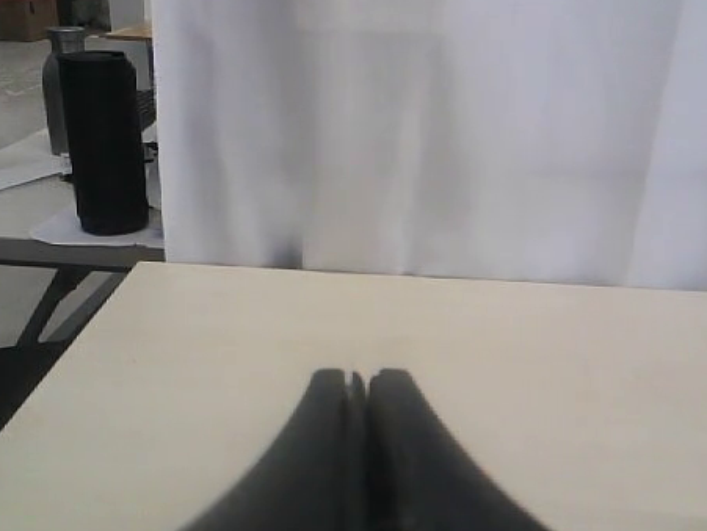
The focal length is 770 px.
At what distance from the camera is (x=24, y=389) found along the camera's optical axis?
0.535 metres

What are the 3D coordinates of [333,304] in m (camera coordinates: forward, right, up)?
(0.634, -0.017, -0.032)

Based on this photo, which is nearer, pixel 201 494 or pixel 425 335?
pixel 201 494

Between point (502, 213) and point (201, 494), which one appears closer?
point (201, 494)

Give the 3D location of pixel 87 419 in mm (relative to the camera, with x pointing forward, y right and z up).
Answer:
(480, -163, -94)

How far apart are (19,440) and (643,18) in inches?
20.62

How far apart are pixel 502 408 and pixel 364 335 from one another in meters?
0.127

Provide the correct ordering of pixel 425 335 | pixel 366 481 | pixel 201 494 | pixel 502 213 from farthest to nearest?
pixel 502 213 → pixel 425 335 → pixel 201 494 → pixel 366 481

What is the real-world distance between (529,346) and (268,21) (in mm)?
318

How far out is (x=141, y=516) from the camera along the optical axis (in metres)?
0.405

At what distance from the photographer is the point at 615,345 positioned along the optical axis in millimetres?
587

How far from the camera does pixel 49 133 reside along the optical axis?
971 millimetres

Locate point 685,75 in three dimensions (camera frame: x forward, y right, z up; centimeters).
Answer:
(60.4, 26.2, 14.9)

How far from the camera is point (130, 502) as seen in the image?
0.415 meters

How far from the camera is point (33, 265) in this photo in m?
0.725

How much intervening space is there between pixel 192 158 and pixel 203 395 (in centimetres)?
22.8

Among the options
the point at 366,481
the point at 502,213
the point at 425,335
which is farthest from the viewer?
the point at 502,213

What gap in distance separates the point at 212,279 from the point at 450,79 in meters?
0.263

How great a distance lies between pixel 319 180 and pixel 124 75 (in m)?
0.208

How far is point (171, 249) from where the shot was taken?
68.8cm

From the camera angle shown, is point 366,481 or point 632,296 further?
point 632,296

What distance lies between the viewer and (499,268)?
0.682 meters

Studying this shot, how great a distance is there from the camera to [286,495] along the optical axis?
0.258ft
